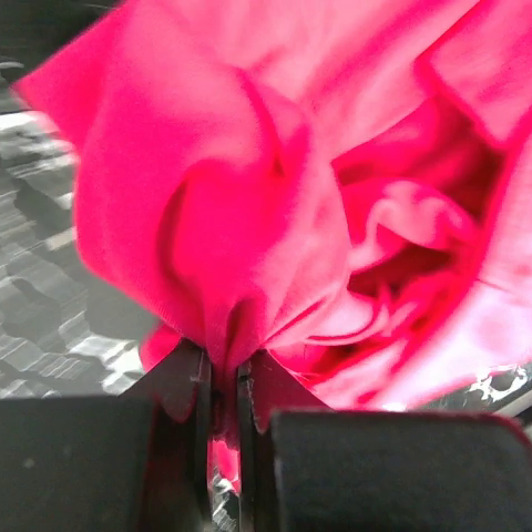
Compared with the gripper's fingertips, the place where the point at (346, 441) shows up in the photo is lower.
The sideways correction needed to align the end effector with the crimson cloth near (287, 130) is 1.8cm to the right.
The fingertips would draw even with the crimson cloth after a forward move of 3.4cm.
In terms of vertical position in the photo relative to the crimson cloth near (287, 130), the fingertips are further down.
